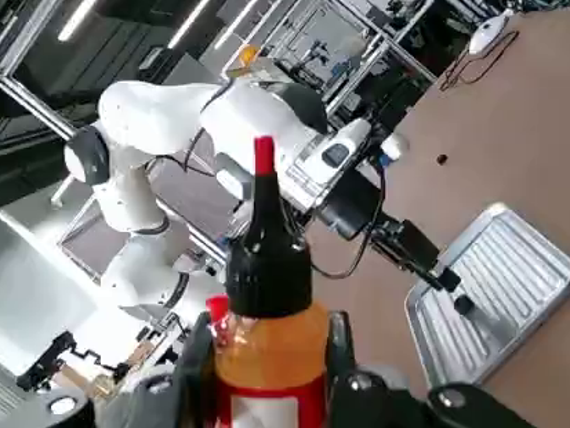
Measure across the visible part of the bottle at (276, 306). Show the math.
True size ≈ 2.3 cm
Edges: (230, 305), (322, 308)
Size in the image = √((322 - 230)² + (308 - 305)²) = 92 px
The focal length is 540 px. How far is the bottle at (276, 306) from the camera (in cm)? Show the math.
Depth = focal length · true size / size in the image = 540 · 2.3 / 92 = 13.5 cm
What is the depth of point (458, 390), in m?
0.10
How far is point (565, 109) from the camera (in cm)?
78.9
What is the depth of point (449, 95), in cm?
145.1
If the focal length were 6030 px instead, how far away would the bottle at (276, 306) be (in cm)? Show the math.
Depth = focal length · true size / size in the image = 6030 · 2.3 / 92 = 150.7 cm
